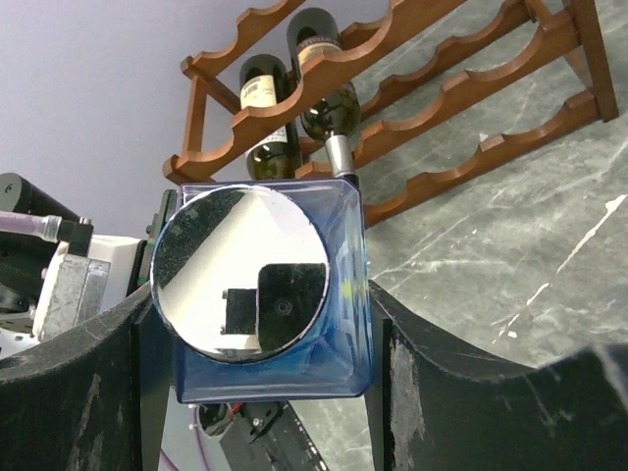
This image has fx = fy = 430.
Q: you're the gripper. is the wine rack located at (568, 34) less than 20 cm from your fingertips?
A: no
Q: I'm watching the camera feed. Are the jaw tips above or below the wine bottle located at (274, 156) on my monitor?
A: below
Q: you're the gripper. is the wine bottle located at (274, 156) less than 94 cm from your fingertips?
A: yes
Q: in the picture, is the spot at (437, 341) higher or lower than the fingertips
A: lower
